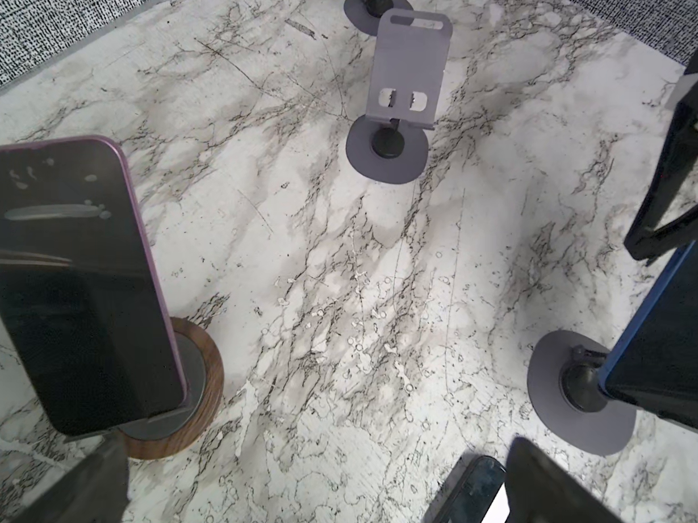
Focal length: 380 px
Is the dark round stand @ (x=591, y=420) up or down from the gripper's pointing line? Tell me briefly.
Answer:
Move down.
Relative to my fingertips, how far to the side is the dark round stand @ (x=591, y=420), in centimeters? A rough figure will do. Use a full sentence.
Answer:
The arm's lateral step to align the jaws with the dark round stand @ (x=591, y=420) is 21 cm right.
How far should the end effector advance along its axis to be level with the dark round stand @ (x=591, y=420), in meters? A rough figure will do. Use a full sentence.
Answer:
Counting only the direction the gripper points, the dark round stand @ (x=591, y=420) is ahead of the jaw tips by 0.14 m.
